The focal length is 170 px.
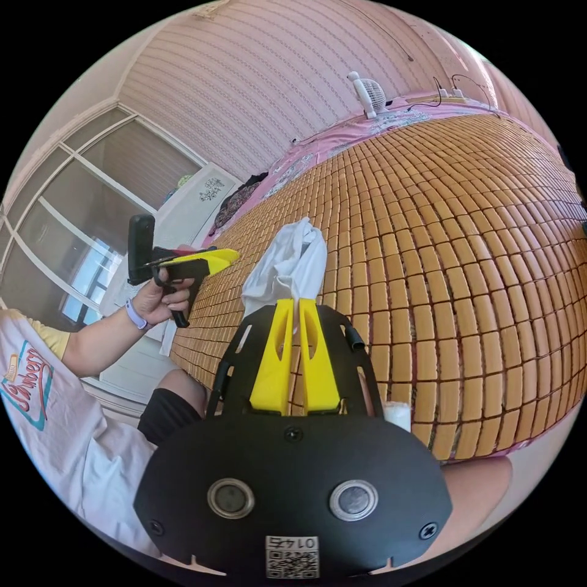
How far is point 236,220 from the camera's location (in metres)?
0.92

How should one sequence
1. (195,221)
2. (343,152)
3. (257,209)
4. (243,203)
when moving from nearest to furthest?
1. (343,152)
2. (257,209)
3. (243,203)
4. (195,221)

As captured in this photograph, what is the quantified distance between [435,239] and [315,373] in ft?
0.70

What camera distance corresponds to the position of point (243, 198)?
105.4 cm

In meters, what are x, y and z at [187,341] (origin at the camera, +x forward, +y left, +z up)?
(0.535, 0.379, -0.150)

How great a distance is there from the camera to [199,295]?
66.6cm

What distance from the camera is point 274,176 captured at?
0.93 m

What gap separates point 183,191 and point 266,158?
0.87 meters

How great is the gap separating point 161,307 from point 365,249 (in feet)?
1.08

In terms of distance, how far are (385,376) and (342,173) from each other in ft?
1.59

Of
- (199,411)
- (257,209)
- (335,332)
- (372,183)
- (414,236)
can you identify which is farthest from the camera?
(257,209)

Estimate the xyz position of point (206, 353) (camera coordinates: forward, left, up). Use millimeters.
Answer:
(393, 221, -138)

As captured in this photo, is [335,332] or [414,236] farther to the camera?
[414,236]

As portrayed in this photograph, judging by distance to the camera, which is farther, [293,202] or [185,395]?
[293,202]

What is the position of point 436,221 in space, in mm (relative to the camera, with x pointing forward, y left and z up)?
(166, -188, 103)

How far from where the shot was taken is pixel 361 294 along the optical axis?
200 mm

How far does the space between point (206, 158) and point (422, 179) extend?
216.7cm

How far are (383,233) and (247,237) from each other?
0.49 meters

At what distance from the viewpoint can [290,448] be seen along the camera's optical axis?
4.0 cm

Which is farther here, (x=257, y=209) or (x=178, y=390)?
(x=257, y=209)

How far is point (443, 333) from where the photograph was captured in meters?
0.12

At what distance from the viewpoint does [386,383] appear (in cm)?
13.8

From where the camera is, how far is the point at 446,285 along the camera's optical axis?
136 mm
